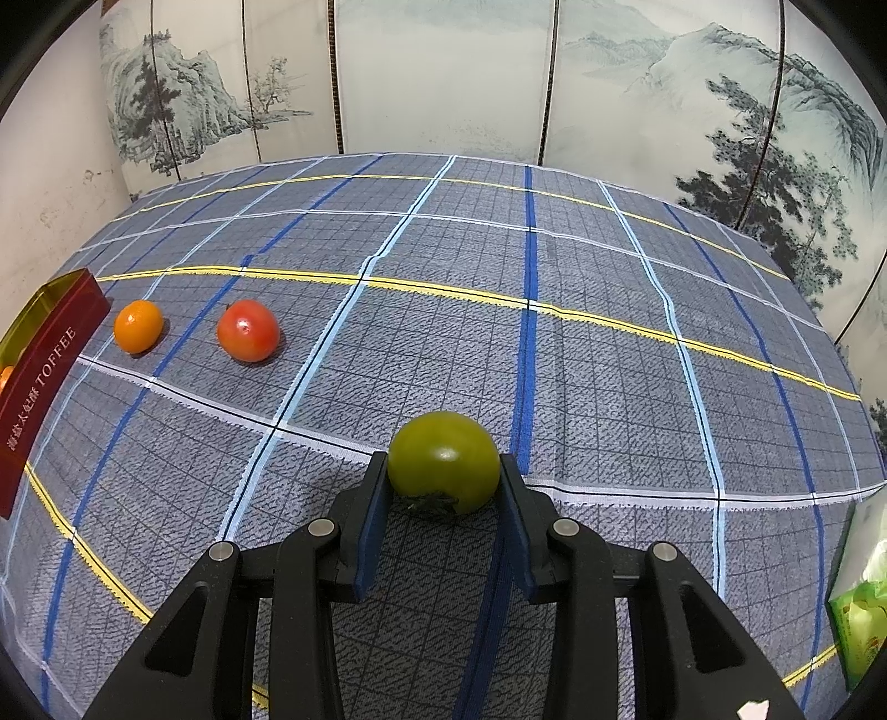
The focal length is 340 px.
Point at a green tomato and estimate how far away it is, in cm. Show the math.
Pixel: (443, 462)
Edges: (387, 454), (500, 469)
Size in the image = √((500 − 387)² + (469 − 454)²) = 114 px
True size ≈ 3.5 cm
Distance from the camera = focal length × true size / size in the image = 340 × 3.5 / 114 = 10.4 cm
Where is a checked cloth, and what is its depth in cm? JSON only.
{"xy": [582, 359], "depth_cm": 16.7}
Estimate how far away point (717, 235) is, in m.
0.324
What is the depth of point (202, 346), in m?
0.170
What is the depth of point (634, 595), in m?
0.061
